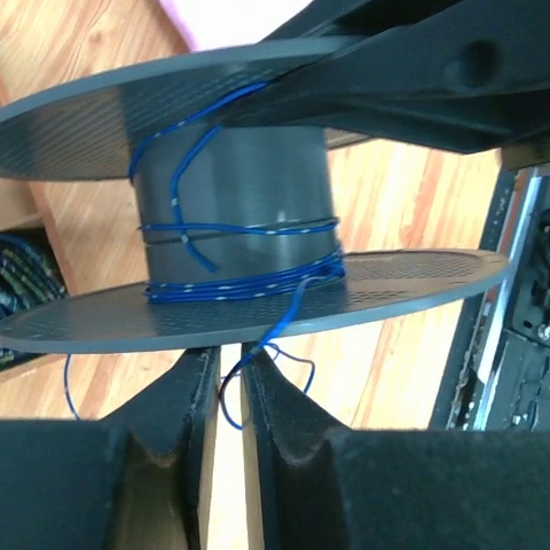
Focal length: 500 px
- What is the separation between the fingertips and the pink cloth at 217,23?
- 30.8 centimeters.
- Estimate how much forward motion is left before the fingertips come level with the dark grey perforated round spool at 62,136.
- 4.1 centimeters.
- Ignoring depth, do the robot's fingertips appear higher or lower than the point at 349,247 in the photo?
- Lower.
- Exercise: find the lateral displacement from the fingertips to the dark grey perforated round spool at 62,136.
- Left 4.9 centimeters.
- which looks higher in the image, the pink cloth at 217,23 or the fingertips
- The pink cloth at 217,23.
